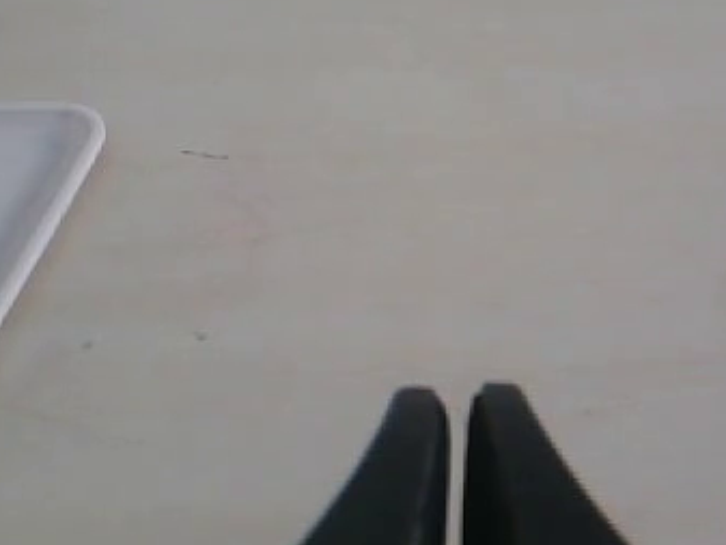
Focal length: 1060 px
Input: Camera-to-pixel (386, 80) range?
Output: It's about 52.4 cm away.
Input: i need the depth for pixel (412, 100)
Output: Close to 50.8 cm.
Input: depth check: pixel (539, 173) vs pixel (658, 500), which is farther
Output: I'd go with pixel (539, 173).
Input: Please report the distance between the lens and pixel (197, 115).
Output: About 51.5 cm from the camera.
Input: what is distance between pixel (412, 100) and pixel (658, 500)
Output: Approximately 25.1 cm.
